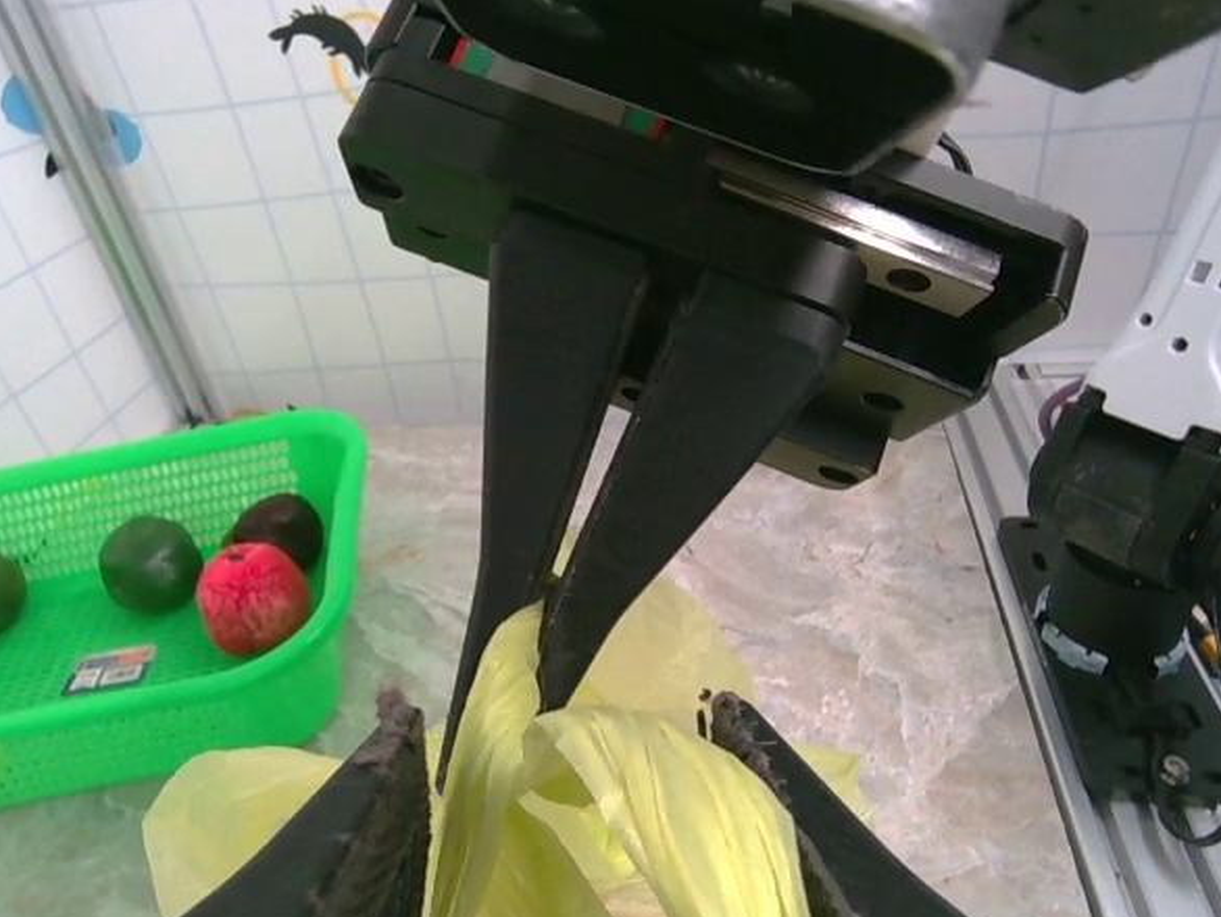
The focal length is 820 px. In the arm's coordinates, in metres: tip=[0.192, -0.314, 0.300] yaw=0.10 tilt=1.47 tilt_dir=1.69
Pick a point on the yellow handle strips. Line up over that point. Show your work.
Yellow handle strips: at (684, 818)
Going straight down, the gripper lands: below the picture
Offset right in the picture ≈ 0.012 m
Offset up in the picture ≈ -0.019 m (as if seen from straight overhead; perspective puts the point's pixel above the landing spot)
Picture right, in the arm's axes = (cos(yaw), sin(yaw)) = (cos(0.10), sin(0.10)) = (0.995, 0.100)
Picture up, in the arm's axes = (-sin(yaw), cos(yaw)) = (-0.100, 0.995)
Move = offset right × picture right + offset up × picture up = 0.012 × (0.995, 0.100) + (-0.019) × (-0.100, 0.995) = (0.014, -0.018) m
New position = tip + move = (0.192, -0.314) + (0.014, -0.018) = (0.206, -0.332) m
Length of the move = √(0.014² + (-0.018)²) = 0.023 m
Lined up to begin with (within 0.02 m)? 0.023 ≥ 0.02, so no
